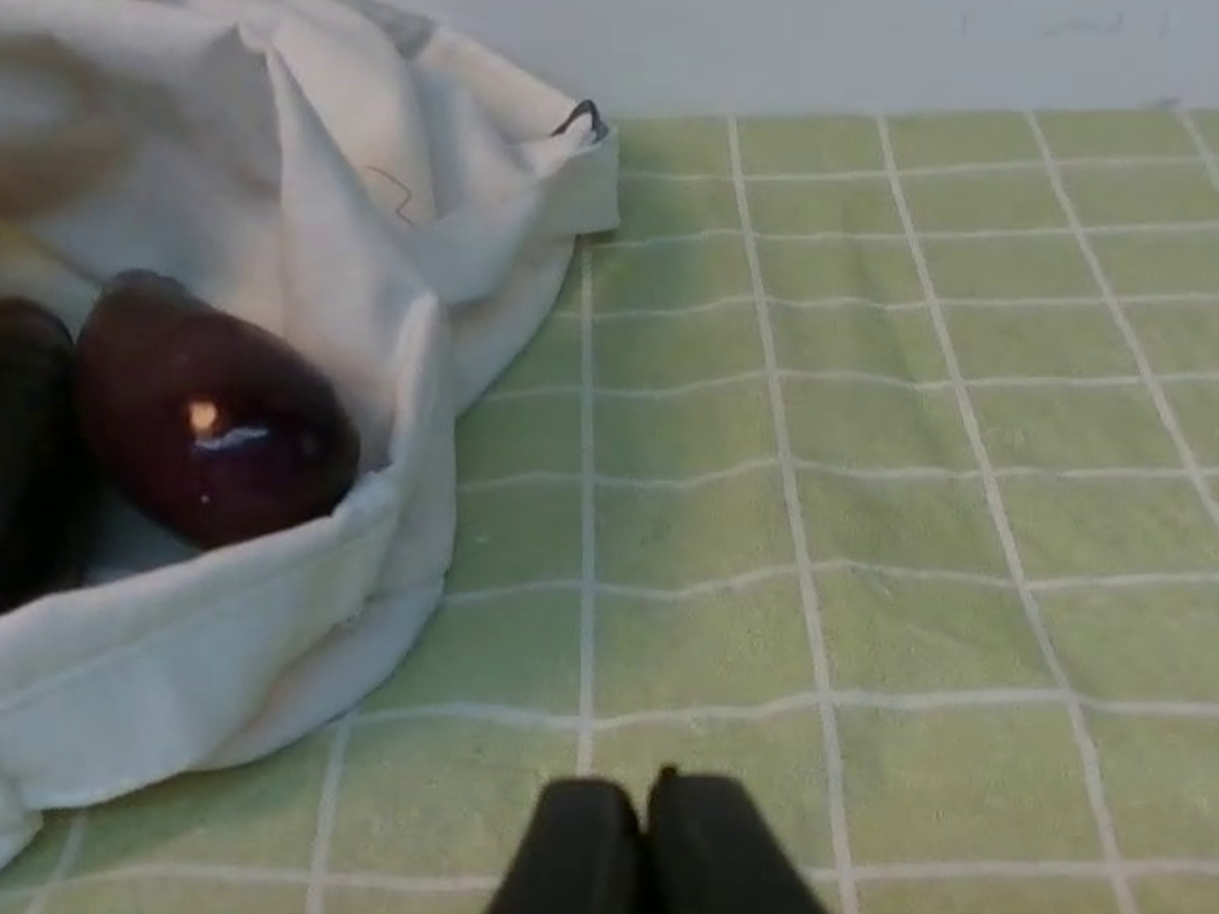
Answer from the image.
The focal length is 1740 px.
Prompt: Can you estimate how wide the vegetable at (220, 435) actually is? In m, please. No need to be exact. Digits only.
Response: 0.06

Prompt: Find the distance between the vegetable at (220, 435) and the camera. In m, please. No need to be exact. Digits only.
Response: 0.32

Prompt: Range to the bag? In m, please. No need to be exact. Digits only.
Response: 0.41

Prompt: I'm wondering how far the vegetable at (220, 435) is from the bag at (229, 127). In m, please. No need to be exact. Digits only.
Response: 0.11

